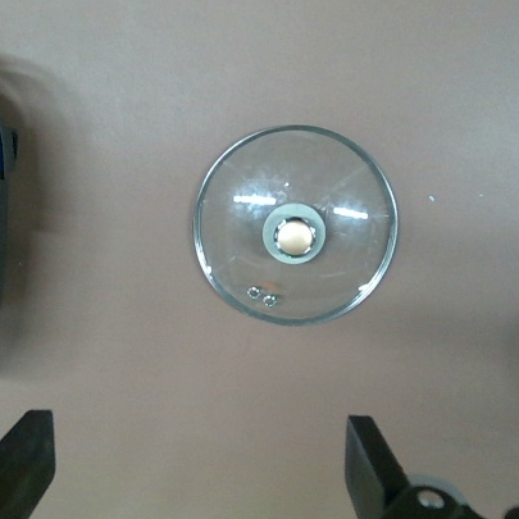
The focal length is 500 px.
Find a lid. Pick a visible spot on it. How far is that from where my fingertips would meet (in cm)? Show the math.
Where the fingertips would meet: at (200, 441), depth ≈ 16.4 cm
Lid: at (295, 215), depth ≈ 55.2 cm
Ahead = object depth − fingertip depth = 55.2 − 16.4 = 38.8 cm
Right of the fingertips ≈ 8.0 cm
Down from the fingertips ≈ -10.5 cm
Straight-line distance = √(ahead² + right² + down²) = √(38.8² + 8.0² + (-10.5)²) = 41.0 cm
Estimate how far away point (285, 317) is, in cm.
61.8
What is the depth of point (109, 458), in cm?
67.9
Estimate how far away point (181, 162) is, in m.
0.595
